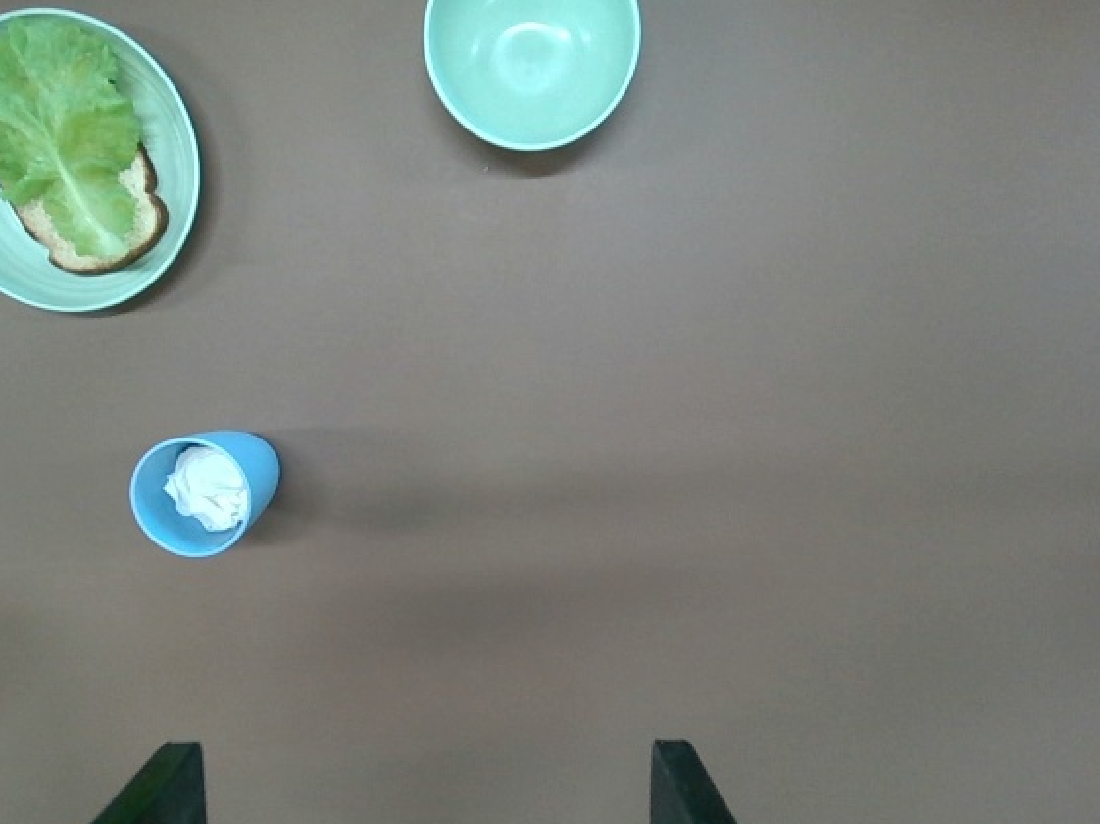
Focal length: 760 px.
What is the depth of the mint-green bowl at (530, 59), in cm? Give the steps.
Physical size: about 13.0 cm
Edge pixels: (428, 71), (634, 71)
Apparent size = 634 - 428 = 206 px
Distance = focal length * physical size / apparent size = 760 * 13.0 / 206 = 48.0 cm
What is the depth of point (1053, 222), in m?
0.528
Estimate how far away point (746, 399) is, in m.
0.561
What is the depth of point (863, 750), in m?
0.613
